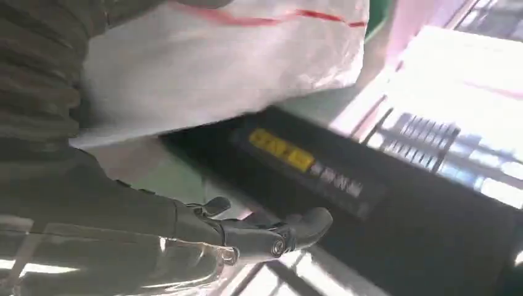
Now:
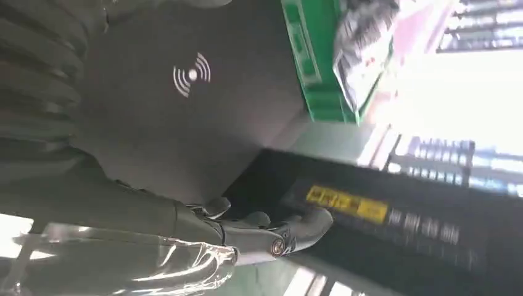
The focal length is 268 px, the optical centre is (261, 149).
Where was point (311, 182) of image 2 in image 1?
[256, 125]
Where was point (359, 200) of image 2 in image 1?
[292, 149]
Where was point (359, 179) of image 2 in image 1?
[301, 131]
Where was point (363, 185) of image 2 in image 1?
[302, 137]
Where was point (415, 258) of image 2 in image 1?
[318, 204]
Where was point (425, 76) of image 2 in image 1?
[435, 53]
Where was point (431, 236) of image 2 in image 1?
[338, 189]
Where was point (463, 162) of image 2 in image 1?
[442, 146]
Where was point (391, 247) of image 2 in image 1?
[302, 192]
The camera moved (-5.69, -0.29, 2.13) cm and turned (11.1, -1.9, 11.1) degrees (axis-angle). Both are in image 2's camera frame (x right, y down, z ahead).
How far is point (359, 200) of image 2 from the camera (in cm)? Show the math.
In image 1: (292, 149)
Lens distortion: small
Corrected for the turn = (292, 149) rotated by (-11.1, 1.9, -11.1) degrees = (306, 194)
Shift in x = 306 − 359 = -53 px
Pixels from centre = 306 − 261 = 45 px
Depth = (focal length × move right − pixels from centre × move ahead) ÷ shift = (268 × (-5.69) − 45 × 2.13) ÷ (-53) = (-1524.92 − 95.85) ÷ (-53) = -1620.77 ÷ (-53) = 30.6 cm
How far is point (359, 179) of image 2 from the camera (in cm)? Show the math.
In image 1: (301, 131)
Lens distortion: small
Corrected for the turn = (301, 131) rotated by (-11.1, 1.9, -11.1) degrees = (311, 175)
Shift in x = 311 − 359 = -48 px
Pixels from centre = 311 − 261 = 50 px
Depth = (focal length × move right − pixels from centre × move ahead) ÷ shift = (268 × (-5.69) − 50 × 2.13) ÷ (-48) = (-1524.92 − 106.5) ÷ (-48) = -1631.42 ÷ (-48) = 34.0 cm
